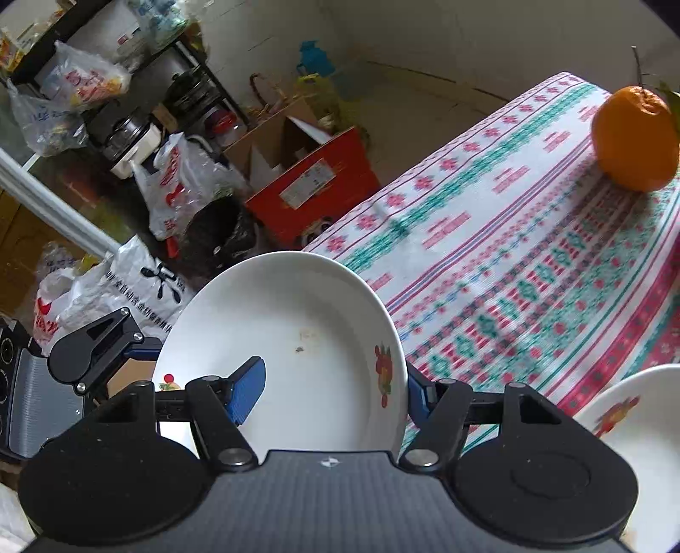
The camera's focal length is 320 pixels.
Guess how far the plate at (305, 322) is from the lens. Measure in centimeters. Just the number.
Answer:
17.3
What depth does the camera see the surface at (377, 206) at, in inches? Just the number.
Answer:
9.3
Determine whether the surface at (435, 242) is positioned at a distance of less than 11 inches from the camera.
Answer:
Yes.
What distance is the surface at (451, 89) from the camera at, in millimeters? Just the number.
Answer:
1003
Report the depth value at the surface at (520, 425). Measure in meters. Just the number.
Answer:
0.063
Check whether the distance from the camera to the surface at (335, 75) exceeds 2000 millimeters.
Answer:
No.
